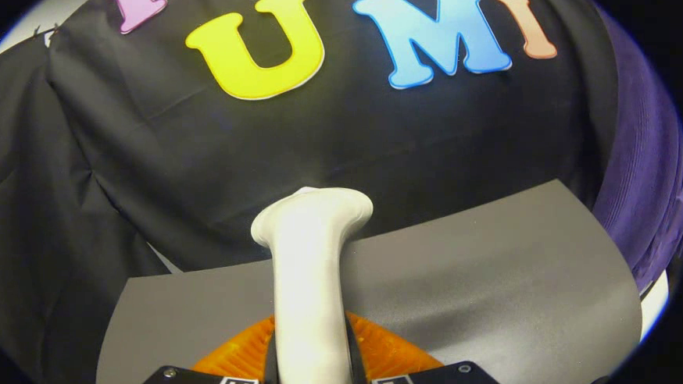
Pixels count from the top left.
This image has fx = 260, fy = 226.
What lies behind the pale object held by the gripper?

A large expanse of black fabric lies behind it, with purple material at the right.

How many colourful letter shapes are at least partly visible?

Four colourful letter shapes are at least partly visible.

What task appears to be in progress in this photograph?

Apparently steaming fabric

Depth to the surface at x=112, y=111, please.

Close to 42.3 centimetres.

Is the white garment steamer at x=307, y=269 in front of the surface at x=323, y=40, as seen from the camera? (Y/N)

Y

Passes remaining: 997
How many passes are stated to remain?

997 passes

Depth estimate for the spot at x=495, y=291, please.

Maybe 13.3 centimetres.

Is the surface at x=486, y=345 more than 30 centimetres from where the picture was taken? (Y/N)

N

